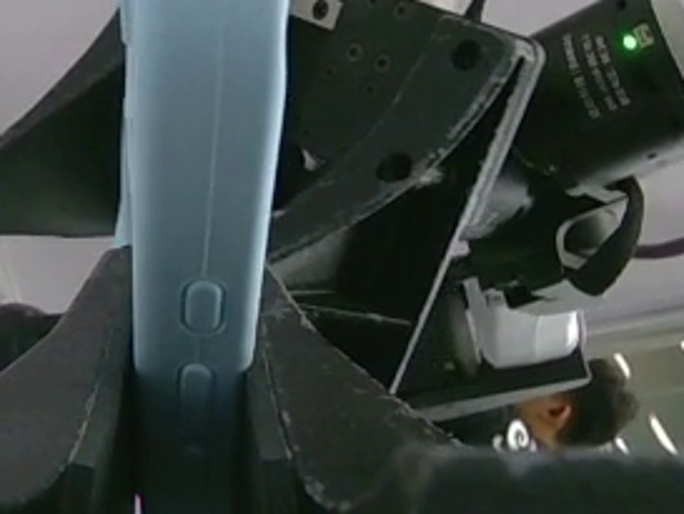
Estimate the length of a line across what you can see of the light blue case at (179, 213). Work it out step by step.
Physical size ≈ 1.4 cm
Opposite edges: (121, 213), (269, 213)
Apparent size = 269 − 121 = 148 px
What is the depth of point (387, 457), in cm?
7.4
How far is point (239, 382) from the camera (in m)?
0.099
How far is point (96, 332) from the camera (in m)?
0.106
